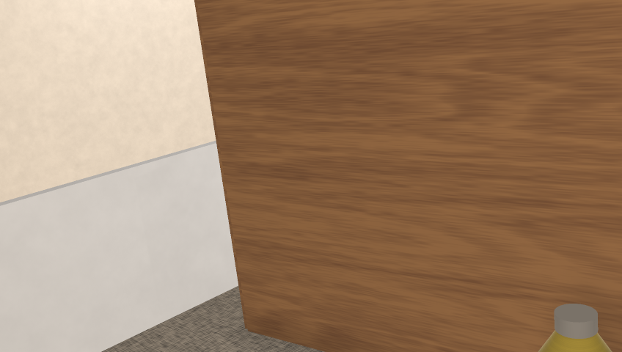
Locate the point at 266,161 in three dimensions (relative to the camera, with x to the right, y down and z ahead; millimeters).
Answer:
(-46, -15, 711)

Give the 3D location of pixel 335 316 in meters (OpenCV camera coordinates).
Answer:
(0.026, 0.147, 0.713)

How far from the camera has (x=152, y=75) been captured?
139.10 inches

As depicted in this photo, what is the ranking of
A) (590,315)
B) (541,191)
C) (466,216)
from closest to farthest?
(590,315)
(541,191)
(466,216)

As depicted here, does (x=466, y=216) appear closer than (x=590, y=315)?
No

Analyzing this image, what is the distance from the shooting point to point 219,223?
48.78 inches

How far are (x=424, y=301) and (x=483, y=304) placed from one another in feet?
0.194

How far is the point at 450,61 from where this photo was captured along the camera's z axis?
557mm

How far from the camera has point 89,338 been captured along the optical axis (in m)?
1.077

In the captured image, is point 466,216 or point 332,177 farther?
point 332,177

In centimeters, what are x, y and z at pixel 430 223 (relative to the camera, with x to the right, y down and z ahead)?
(10.7, 4.3, 61.2)

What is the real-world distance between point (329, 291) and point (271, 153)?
0.511 ft

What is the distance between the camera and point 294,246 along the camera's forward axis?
2.365 feet

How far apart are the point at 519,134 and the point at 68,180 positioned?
312.5 centimetres

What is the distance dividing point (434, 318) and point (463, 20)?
275 millimetres

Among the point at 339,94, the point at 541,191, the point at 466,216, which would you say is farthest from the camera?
the point at 339,94

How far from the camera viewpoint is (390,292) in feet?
2.168

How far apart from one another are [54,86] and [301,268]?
9.358 feet

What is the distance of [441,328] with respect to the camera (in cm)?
63.6

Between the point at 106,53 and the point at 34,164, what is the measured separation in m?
0.645

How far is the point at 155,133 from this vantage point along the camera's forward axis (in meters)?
3.588

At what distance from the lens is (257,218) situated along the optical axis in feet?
2.435

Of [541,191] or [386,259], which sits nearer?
[541,191]
